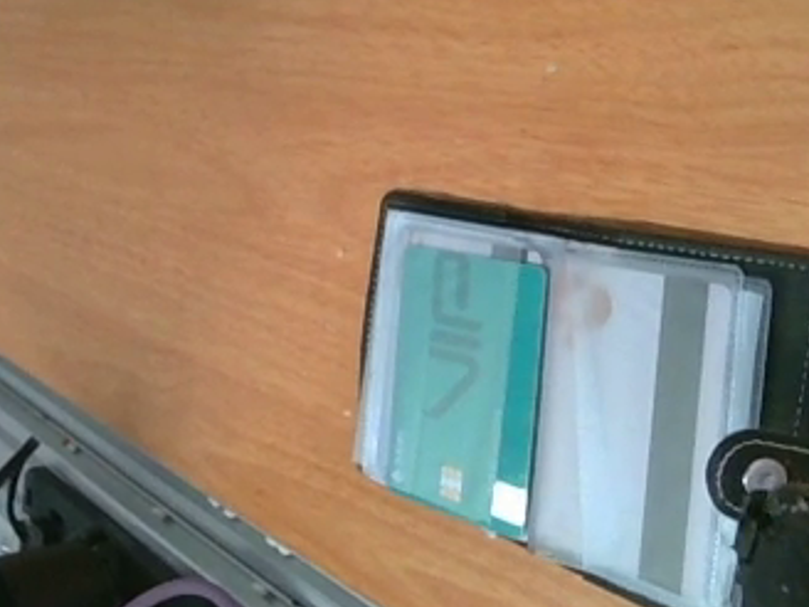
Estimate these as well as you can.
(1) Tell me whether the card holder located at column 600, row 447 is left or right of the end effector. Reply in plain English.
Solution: From the hand's current position, the card holder is to the right.
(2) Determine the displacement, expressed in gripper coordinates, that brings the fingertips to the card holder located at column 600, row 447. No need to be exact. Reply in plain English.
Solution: The fingertips will meet the card holder located at column 600, row 447 after a gripper-frame move of 88 mm to the right, 114 mm down and 147 mm forward.
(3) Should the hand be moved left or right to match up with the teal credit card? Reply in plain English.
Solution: Relative to the end effector, the teal credit card falls on the right.
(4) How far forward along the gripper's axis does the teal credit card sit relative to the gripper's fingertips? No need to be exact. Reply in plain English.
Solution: The axial distance from the jaws to the teal credit card is 186 mm.
